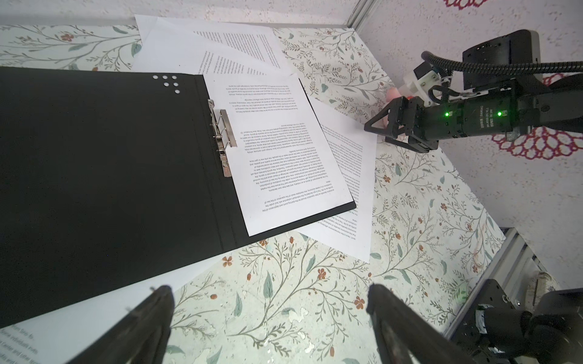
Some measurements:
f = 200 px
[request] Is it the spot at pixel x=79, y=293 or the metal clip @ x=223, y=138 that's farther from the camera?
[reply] The metal clip @ x=223, y=138.
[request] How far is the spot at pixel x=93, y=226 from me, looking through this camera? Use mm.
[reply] 242 mm.
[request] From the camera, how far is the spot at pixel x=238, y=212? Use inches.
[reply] 12.1 in.
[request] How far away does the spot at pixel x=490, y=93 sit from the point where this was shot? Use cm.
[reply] 28.7 cm.
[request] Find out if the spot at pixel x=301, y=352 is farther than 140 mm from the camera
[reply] Yes.
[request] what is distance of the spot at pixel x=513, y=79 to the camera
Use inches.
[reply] 10.4 in.
